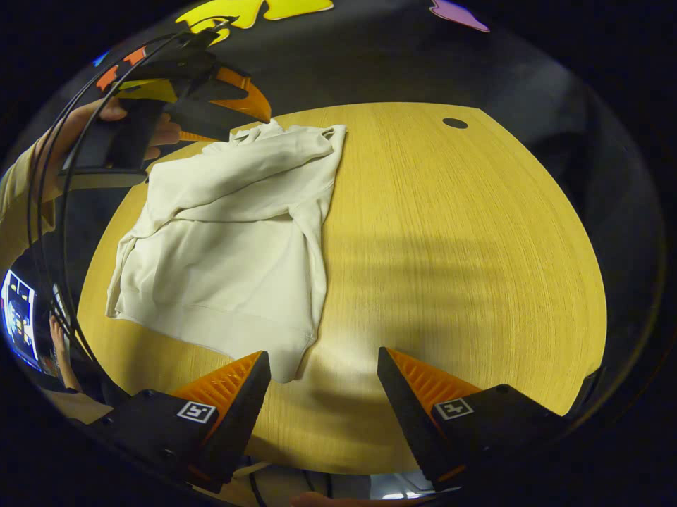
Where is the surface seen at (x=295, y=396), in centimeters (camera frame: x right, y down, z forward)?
(-3.8, 15.0, 16.8)

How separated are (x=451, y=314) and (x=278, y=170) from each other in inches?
12.63

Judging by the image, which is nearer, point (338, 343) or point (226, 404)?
point (226, 404)

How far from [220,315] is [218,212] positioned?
0.18 metres

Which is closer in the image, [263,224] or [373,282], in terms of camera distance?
[373,282]

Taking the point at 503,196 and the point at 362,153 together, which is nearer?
the point at 503,196

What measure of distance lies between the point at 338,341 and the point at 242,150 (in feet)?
1.29

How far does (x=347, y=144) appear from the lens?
35.2cm

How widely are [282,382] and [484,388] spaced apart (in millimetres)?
189

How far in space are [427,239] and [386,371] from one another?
0.527ft

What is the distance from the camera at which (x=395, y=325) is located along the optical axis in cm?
19.1

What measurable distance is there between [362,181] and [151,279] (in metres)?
0.36

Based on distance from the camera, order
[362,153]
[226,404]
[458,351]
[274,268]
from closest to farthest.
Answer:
[226,404]
[458,351]
[274,268]
[362,153]

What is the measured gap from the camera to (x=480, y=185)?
0.851 ft

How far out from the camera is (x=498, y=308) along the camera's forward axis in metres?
0.18

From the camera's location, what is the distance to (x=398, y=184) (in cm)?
28.0

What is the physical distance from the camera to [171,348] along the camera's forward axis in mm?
209

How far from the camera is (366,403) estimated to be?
15.5 cm

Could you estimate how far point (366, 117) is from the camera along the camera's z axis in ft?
1.33

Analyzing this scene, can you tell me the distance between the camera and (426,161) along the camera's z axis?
29.8 centimetres

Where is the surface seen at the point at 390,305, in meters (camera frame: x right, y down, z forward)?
(0.049, 0.055, 0.202)

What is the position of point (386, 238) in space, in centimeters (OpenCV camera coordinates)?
(5.3, -1.9, 24.0)

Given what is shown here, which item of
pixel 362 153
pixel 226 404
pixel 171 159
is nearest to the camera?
pixel 226 404
